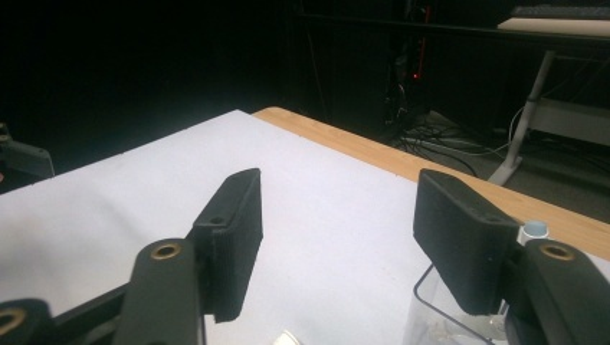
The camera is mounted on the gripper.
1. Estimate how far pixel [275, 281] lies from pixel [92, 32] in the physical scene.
Approximately 34.8 inches.
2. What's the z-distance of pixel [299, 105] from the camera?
Around 61.5 inches.
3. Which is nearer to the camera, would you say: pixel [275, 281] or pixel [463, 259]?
Pixel [463, 259] is closer to the camera.
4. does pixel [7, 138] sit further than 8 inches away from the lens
Yes
